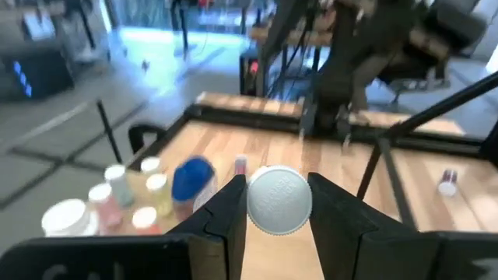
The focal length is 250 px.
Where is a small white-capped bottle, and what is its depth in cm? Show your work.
Location: (279, 201)
Endpoints: (279, 165), (279, 235)
Apparent span = 235 - 165 = 70 px
Actual span ≈ 2.6 cm
Distance = focal length * actual span / apparent span = 250 * 2.6 / 70 = 9.3 cm
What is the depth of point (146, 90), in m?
3.069
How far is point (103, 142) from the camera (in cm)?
211.6
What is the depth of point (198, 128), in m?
0.667
